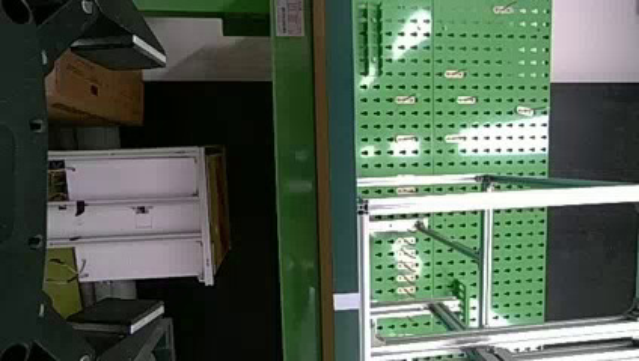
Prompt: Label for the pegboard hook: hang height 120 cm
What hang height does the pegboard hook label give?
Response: 120 cm

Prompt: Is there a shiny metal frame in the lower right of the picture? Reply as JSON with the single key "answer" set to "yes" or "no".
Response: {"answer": "yes"}

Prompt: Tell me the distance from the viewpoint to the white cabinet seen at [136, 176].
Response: ~0.81 m.

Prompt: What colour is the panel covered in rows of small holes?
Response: green

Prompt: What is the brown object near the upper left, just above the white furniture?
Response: a cardboard box

